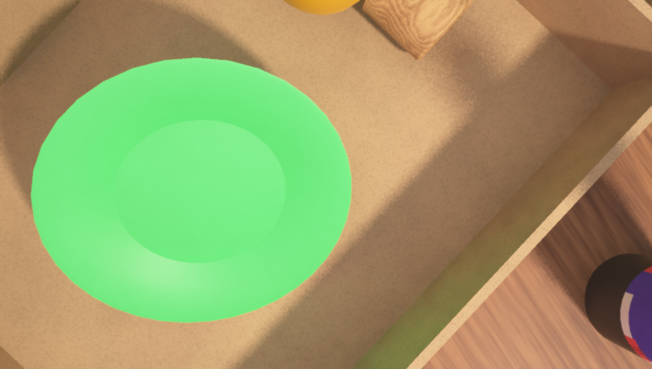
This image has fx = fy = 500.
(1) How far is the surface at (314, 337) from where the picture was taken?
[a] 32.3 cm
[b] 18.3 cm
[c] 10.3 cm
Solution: a
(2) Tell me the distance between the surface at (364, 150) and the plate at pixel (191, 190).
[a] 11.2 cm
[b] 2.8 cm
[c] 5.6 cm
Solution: a
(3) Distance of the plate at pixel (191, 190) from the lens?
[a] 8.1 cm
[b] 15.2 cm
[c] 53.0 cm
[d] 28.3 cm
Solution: d
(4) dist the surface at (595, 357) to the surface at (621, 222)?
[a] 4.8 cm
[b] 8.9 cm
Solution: b
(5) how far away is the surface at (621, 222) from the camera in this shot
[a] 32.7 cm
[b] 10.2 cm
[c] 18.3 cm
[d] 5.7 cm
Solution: a
